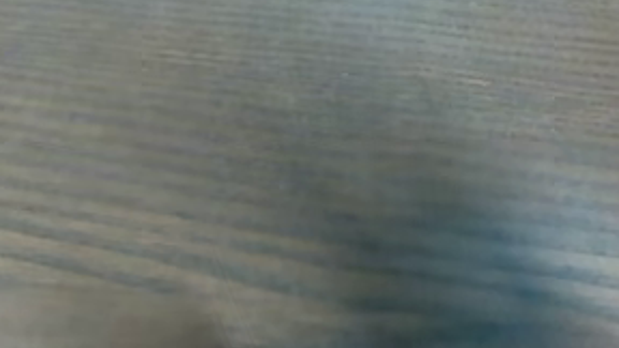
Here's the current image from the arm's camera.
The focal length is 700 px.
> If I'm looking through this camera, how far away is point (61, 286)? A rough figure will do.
about 19cm
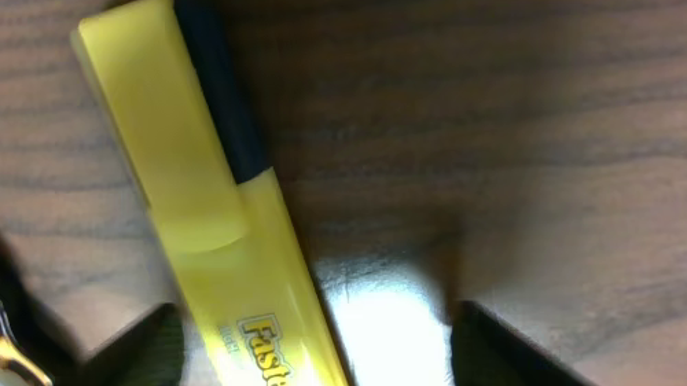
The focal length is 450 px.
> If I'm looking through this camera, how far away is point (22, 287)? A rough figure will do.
about 10cm
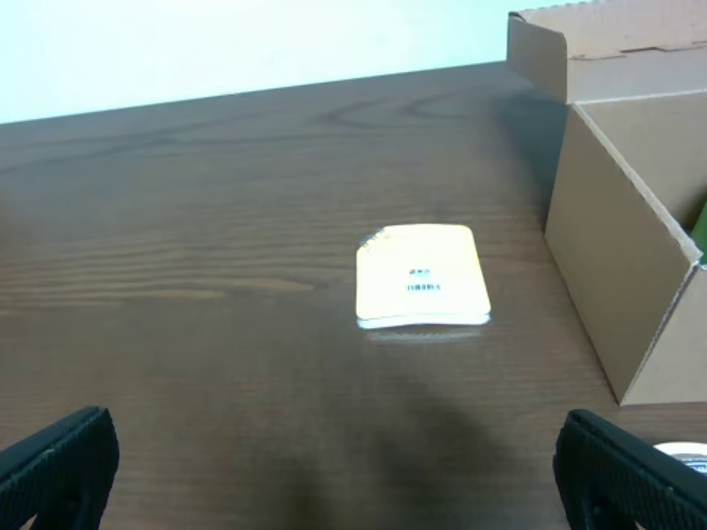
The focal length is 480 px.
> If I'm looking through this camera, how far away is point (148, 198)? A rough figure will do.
about 43cm
